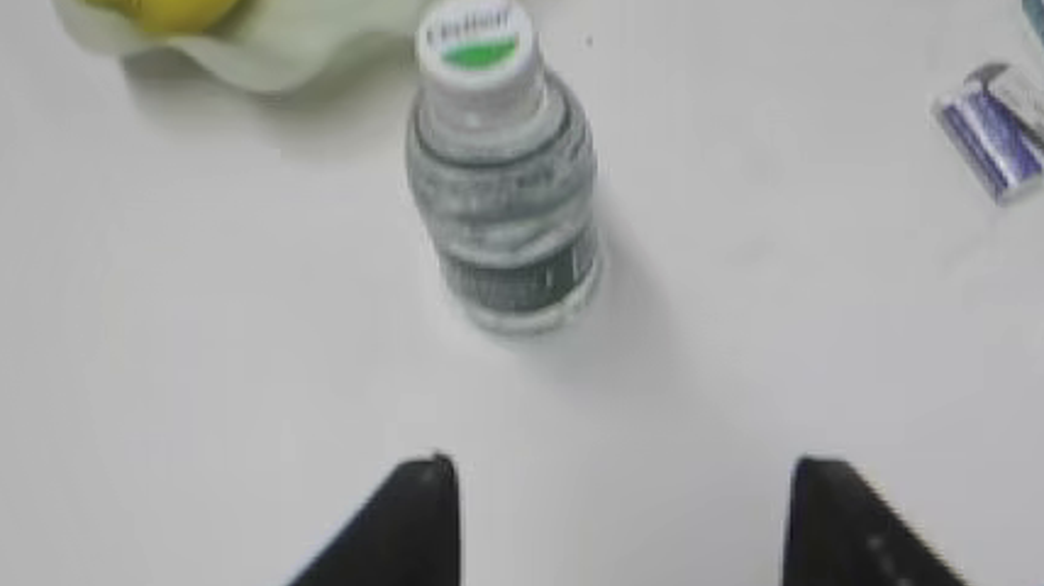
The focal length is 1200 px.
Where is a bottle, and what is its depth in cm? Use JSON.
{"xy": [503, 167], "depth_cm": 33.8}
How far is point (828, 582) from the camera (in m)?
0.099
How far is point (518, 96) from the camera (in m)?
0.314
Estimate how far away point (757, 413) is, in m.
0.438
